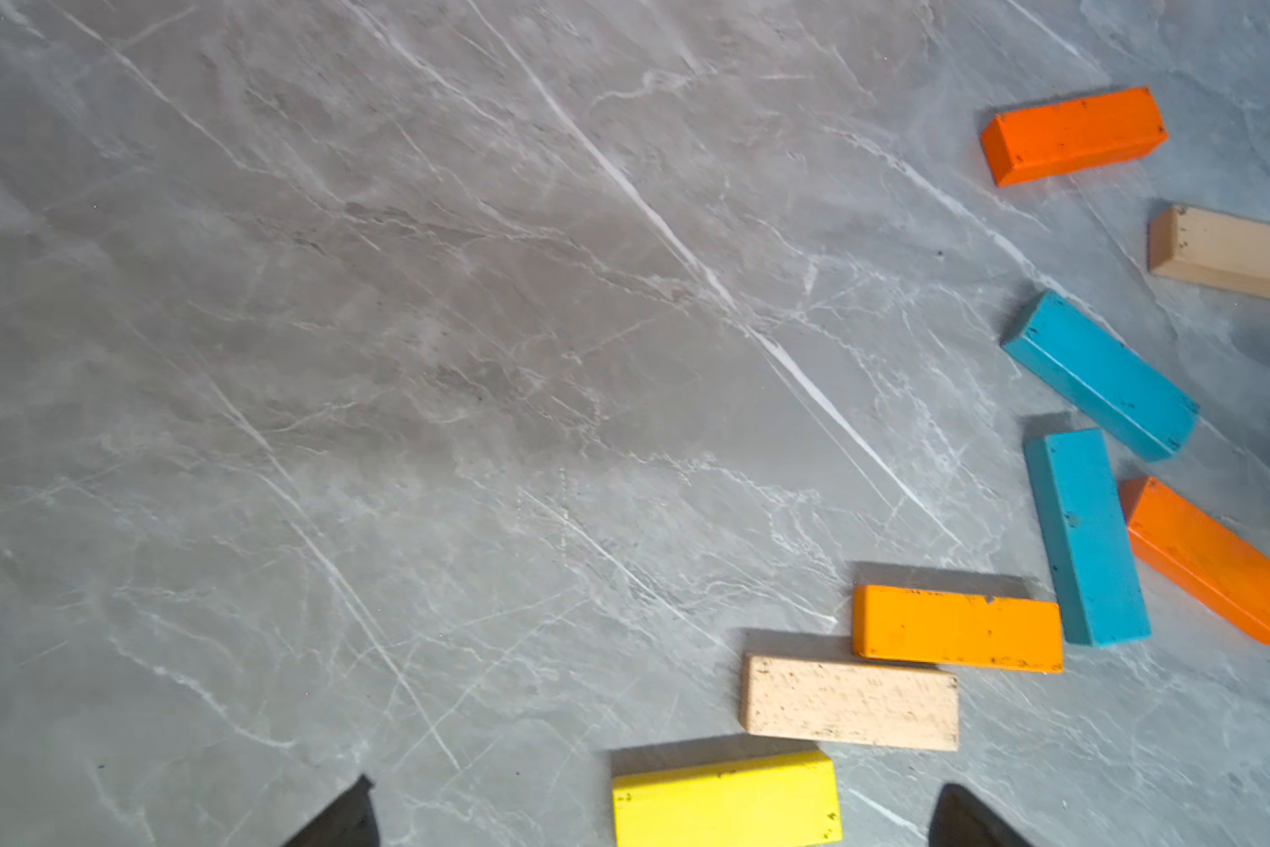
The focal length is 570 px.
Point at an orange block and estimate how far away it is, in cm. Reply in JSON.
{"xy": [1221, 570], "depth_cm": 25.6}
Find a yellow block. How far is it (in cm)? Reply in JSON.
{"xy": [753, 806], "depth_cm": 22.0}
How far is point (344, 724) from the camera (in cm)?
22.7
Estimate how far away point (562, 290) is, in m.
0.26
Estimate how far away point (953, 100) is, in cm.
29.9
